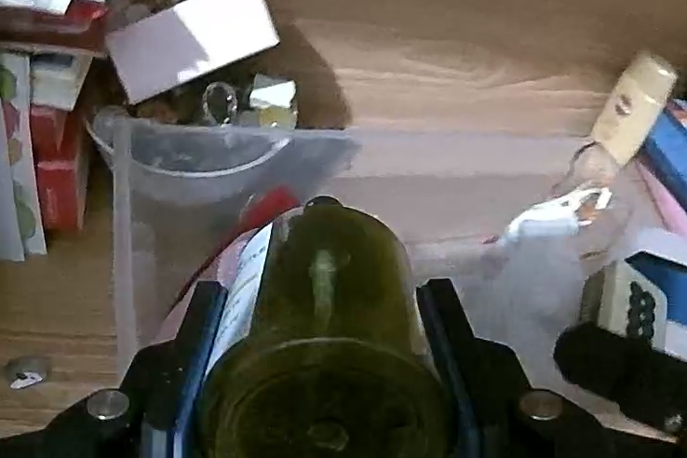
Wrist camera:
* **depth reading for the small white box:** 238 mm
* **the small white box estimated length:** 71 mm
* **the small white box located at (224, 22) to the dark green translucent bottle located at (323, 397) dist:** 190 mm
